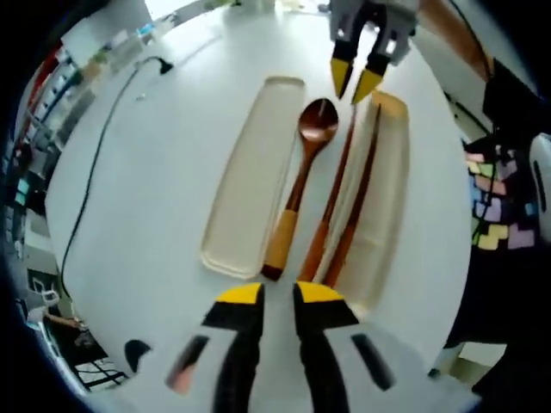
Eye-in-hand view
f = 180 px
Operator: the depth at the point at (395, 283)?
Robot: 122 mm
Operator: What distance separates the point at (192, 80) from the point at (219, 136)?
Robot: 168 mm
Operator: How far does the camera sit from the point at (346, 283)?
Robot: 126 mm
Operator: What depth would a depth sensor at the camera report for the point at (192, 80)?
Robot: 224 mm
Operator: Range to the point at (219, 136)?
Robot: 176 mm
Operator: Which is farther from the spot the photo was taken from, the point at (360, 203) or the point at (352, 123)?
Robot: The point at (352, 123)
